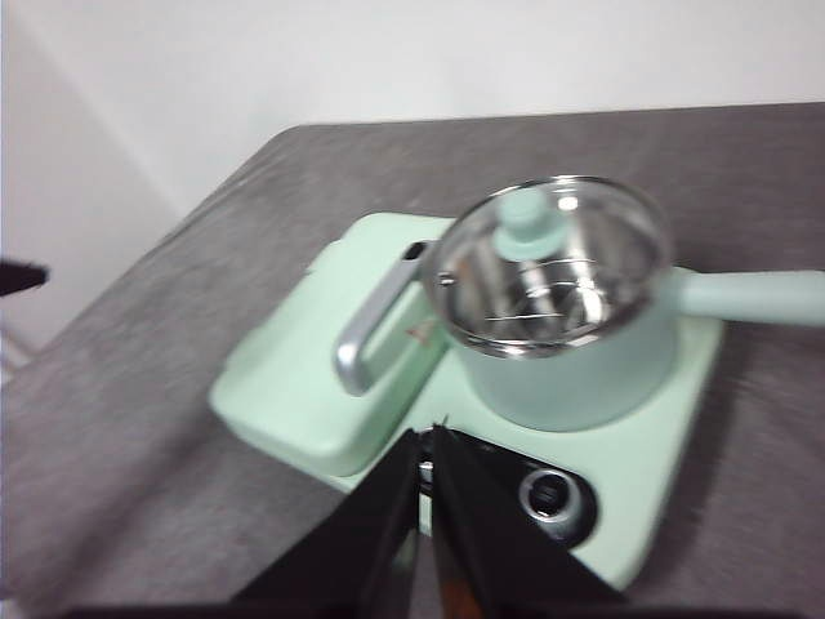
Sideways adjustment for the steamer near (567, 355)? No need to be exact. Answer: Right by 8 centimeters
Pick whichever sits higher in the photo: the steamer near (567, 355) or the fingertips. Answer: The steamer near (567, 355)
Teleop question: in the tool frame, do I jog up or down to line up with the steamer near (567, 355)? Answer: Down
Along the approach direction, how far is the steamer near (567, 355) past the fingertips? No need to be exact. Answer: About 19 centimeters
